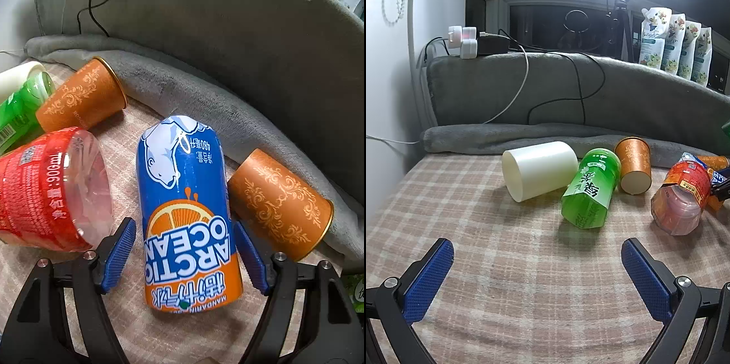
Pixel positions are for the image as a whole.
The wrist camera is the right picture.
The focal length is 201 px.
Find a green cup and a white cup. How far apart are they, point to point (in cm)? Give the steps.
Green cup: at (590, 190), depth ≈ 22.2 cm
White cup: at (538, 170), depth ≈ 25.7 cm
Difference across the image ≈ 6.3 cm
Depth difference = 25.7 - 22.2 = 3.5 cm
Distance = √(difference across the image² + depth difference²) = √(6.3² + 3.5²) = 7.2 cm
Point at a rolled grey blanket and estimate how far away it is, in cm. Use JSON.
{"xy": [574, 135], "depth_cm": 38.3}
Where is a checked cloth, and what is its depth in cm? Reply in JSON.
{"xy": [509, 274], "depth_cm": 19.4}
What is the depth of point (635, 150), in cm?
30.1
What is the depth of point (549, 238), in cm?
23.6
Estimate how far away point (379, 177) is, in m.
0.31
